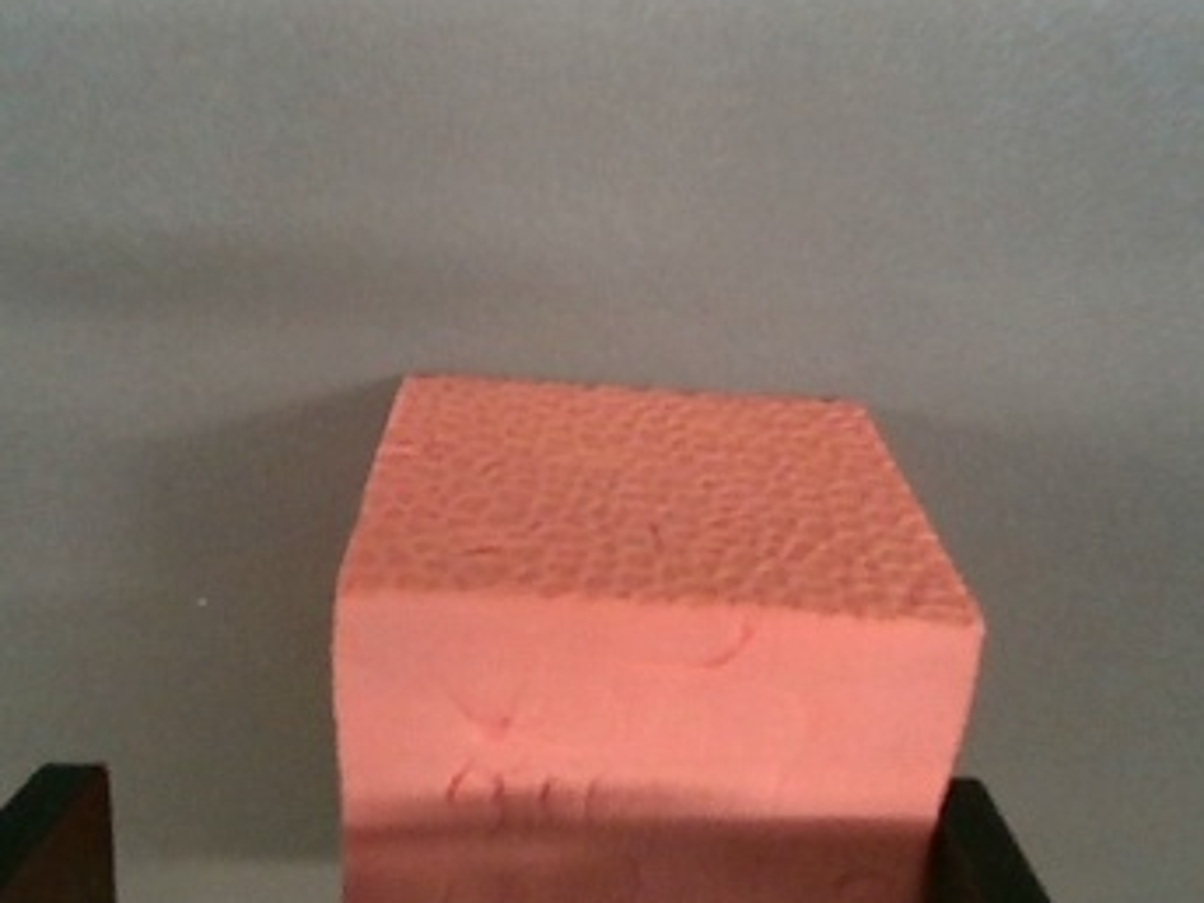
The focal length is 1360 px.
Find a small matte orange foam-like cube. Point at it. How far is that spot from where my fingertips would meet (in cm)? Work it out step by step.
Where the fingertips would meet: at (513, 853), depth ≈ 16.4 cm
Small matte orange foam-like cube: at (652, 642), depth ≈ 12.0 cm
Forward = object depth − fingertip depth = 12.0 − 16.4 = -4.4 cm
Right of the fingertips ≈ 1.5 cm
Down from the fingertips ≈ -3.6 cm
Straight-line distance = √(forward² + right² + down²) = √((-4.4)² + 1.5² + (-3.6)²) = 5.9 cm
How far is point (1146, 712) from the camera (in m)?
0.19
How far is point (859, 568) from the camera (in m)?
0.13
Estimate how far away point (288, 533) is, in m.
0.18
